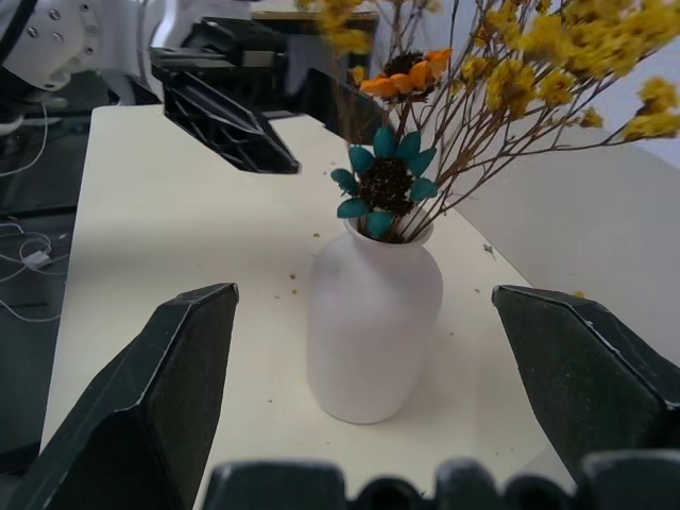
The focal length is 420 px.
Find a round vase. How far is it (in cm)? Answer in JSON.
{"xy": [376, 291], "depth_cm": 21.5}
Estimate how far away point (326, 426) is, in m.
0.276
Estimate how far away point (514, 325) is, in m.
0.094
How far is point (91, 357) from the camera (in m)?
0.299
